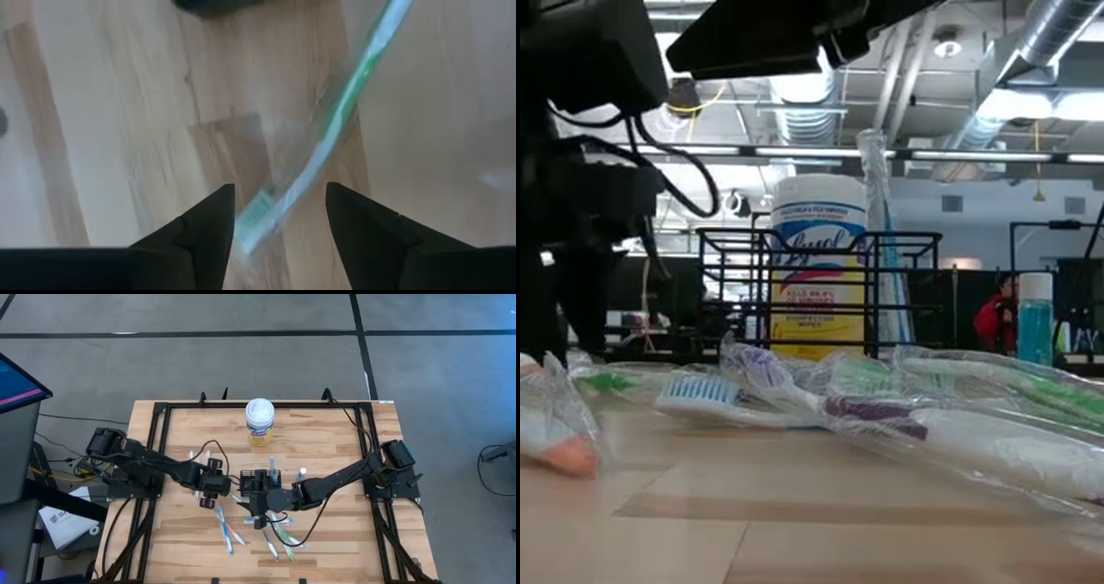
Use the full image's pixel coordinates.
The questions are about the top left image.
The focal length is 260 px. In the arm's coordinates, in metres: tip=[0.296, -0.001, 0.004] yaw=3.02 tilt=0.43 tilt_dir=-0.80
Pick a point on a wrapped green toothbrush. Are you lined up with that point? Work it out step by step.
Wrapped green toothbrush: at (322, 137)
Where the gripper would land: (290, 186)
Error right in the image ≈ 0.014 m
Error up in the image ≈ 0.023 m
Image right, in the arm's axes = (cos(yaw), sin(yaw)) = (cos(3.02), sin(3.02)) = (-0.993, 0.121)
Image up, in the arm's axes = (-sin(yaw), cos(yaw)) = (-0.121, -0.993)
Move = error right · image right + error up · image up = 0.014 · (-0.993, 0.121) + 0.023 · (-0.121, -0.993) = (-0.017, -0.021) m
Target = tip + move = (0.296, -0.001) + (-0.017, -0.021) = (0.279, -0.022) m
Length of the move = √((-0.017)² + (-0.021)²) = 0.027 m
Lined up (within 0.02 m)? 0.027 ≥ 0.02, so no
